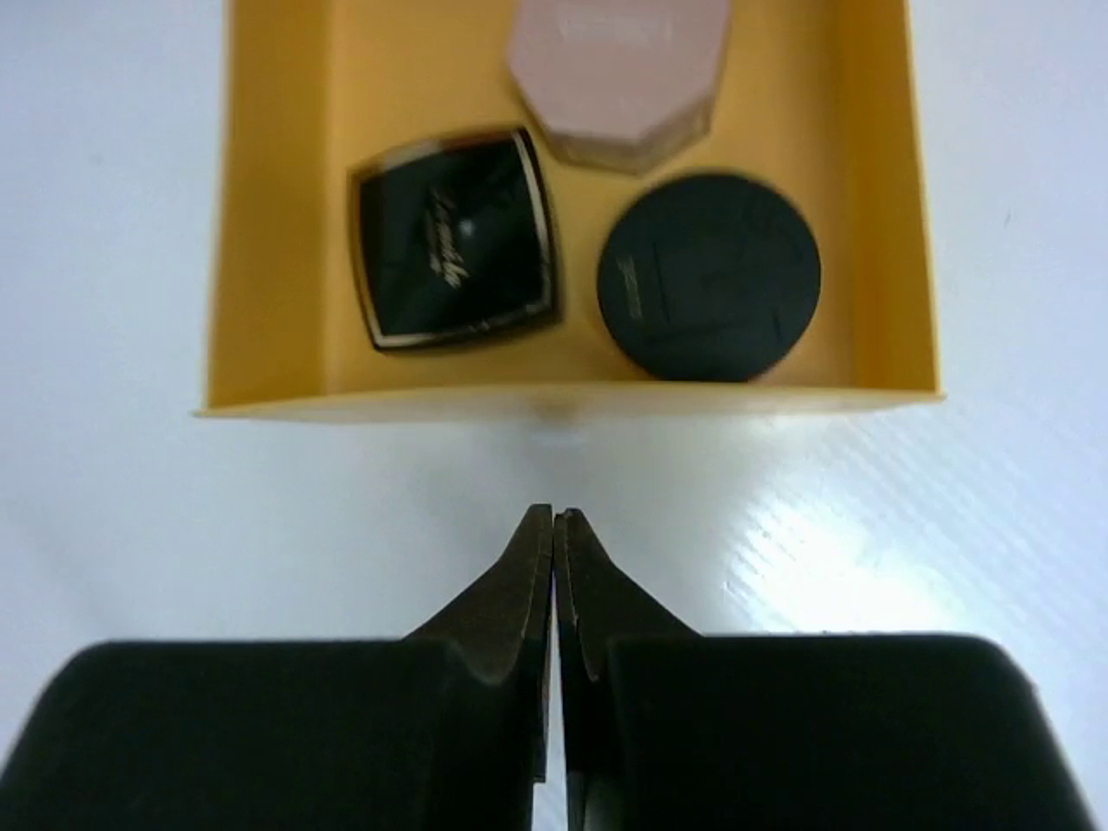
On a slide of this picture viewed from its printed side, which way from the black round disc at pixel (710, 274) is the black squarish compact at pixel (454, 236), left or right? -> left
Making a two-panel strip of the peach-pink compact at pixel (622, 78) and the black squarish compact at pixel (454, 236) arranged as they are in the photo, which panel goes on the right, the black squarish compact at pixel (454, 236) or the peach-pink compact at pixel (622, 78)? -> the peach-pink compact
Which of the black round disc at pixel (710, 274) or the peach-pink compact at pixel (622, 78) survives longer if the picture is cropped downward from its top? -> the black round disc
